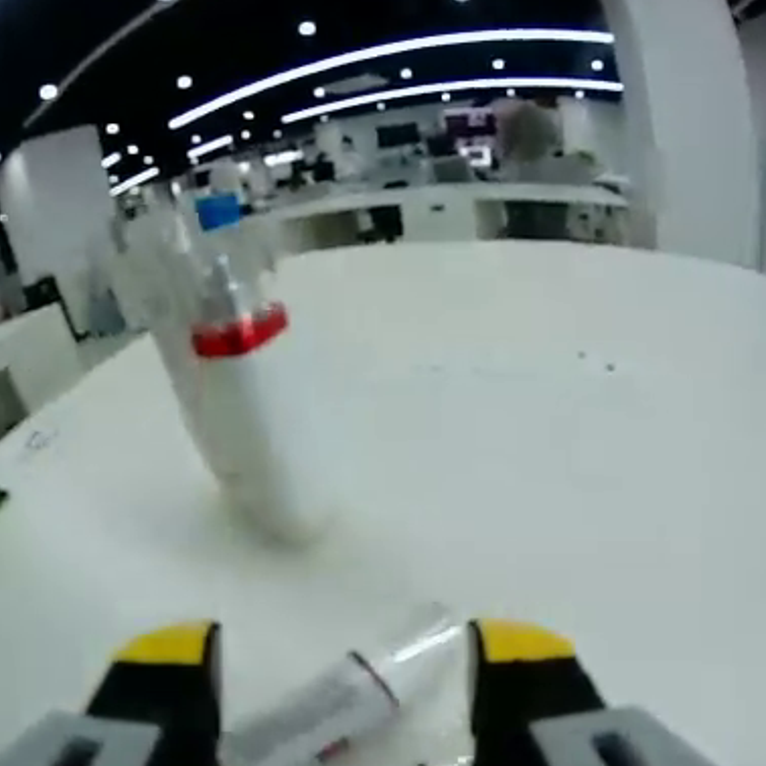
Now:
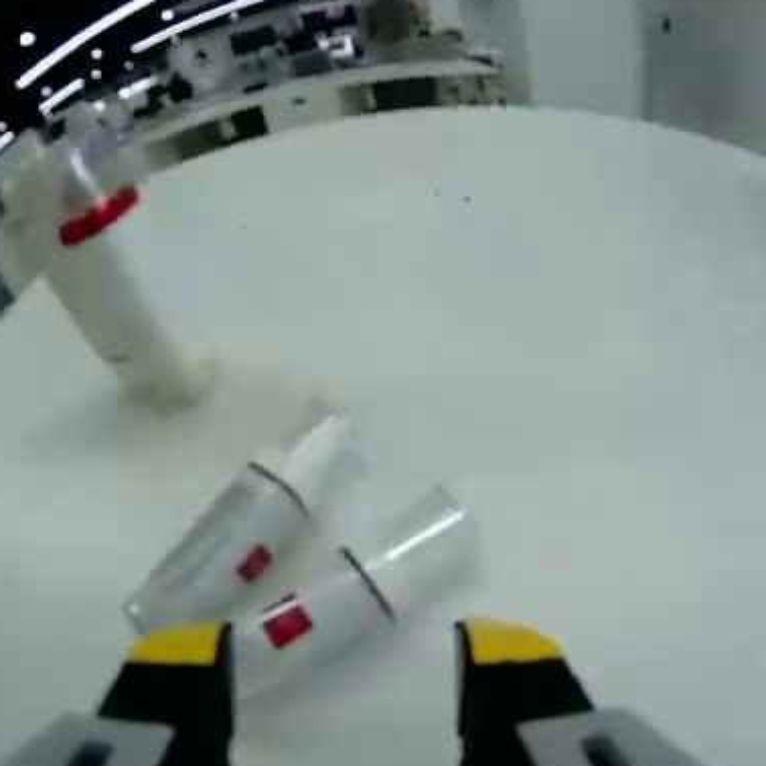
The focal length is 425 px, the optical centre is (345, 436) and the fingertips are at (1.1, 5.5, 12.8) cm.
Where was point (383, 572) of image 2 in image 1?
out of view
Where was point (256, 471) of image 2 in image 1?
[354, 660]
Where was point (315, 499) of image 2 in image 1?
[405, 695]
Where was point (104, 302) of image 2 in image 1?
[229, 419]
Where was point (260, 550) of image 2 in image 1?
[342, 741]
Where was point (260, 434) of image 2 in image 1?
[364, 609]
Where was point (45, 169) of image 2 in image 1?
[188, 262]
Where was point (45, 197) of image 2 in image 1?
[183, 290]
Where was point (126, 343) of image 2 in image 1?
[242, 463]
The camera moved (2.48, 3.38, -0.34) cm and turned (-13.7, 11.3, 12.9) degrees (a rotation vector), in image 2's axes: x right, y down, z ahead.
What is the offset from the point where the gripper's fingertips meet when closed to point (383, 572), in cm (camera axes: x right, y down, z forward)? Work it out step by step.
Match in image 1: out of view, so can't triangulate
Depth by eye ≈ 12.8 cm
Right of the camera ≈ 1.2 cm
Down from the camera ≈ 4.3 cm
Offset = (right, down, depth) − fingertips = (1.2, 4.3, 12.8) − (1.1, 5.5, 12.8) = (0.1, -1.2, 0.0) cm
Is that point where the fingertips would close? maybe
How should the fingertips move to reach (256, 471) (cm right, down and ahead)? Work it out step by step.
Match in image 1: (354, 660)
Lens distortion: too large to triangulate
Depth by eye ≈ 16.5 cm
Right of the camera = (x − centre x) × depth ÷ focal length = (256 − 345) × 16.5 ÷ 425 = -3.5 cm
Down from the camera = (y − centre y) × depth ÷ focal length = (471 − 436) × 16.5 ÷ 425 = 1.4 cm
Offset = (right, down, depth) − fingertips = (-3.5, 1.4, 16.5) − (1.1, 5.5, 12.8) = (-4.6, -4.1, 3.7) cm
Is that point where the fingertips would close? no
